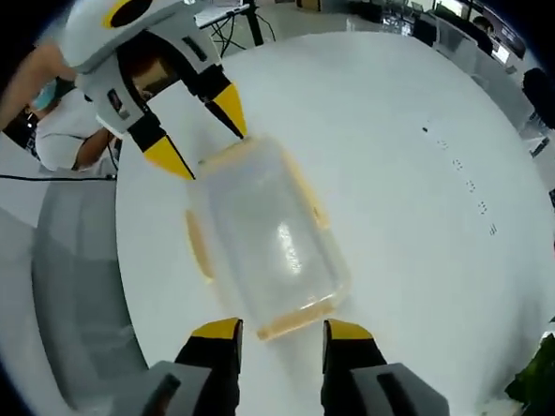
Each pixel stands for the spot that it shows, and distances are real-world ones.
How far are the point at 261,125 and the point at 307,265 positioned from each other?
22.9 centimetres

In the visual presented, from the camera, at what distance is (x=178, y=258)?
0.242 m

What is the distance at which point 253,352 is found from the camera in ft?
0.603

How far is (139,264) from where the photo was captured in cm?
24.8

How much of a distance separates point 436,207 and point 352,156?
0.144 m

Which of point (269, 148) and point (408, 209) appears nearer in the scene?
point (408, 209)

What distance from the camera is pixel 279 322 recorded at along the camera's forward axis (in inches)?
7.64

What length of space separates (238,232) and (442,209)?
286 millimetres

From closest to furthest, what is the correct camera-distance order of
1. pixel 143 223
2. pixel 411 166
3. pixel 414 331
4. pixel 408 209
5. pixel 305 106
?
pixel 414 331, pixel 408 209, pixel 411 166, pixel 143 223, pixel 305 106

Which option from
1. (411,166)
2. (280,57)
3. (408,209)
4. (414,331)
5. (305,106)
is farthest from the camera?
(280,57)

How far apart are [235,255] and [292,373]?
6.34 inches

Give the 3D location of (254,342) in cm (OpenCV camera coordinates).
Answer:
(-2.7, 15.4, 18.9)

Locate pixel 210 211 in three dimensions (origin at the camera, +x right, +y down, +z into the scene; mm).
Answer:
(-91, 4, 259)

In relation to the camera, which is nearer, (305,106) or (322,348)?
(322,348)

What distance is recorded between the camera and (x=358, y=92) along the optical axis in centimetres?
31.2

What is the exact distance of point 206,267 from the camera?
0.231 meters

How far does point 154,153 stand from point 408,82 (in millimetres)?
513

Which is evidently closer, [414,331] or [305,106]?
[414,331]

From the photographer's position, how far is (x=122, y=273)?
0.248m

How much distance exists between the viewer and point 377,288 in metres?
0.192

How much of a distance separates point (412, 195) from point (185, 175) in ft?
0.884

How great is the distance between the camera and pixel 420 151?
248mm

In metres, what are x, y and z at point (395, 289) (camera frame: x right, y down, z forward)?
(0.138, 0.093, 0.187)
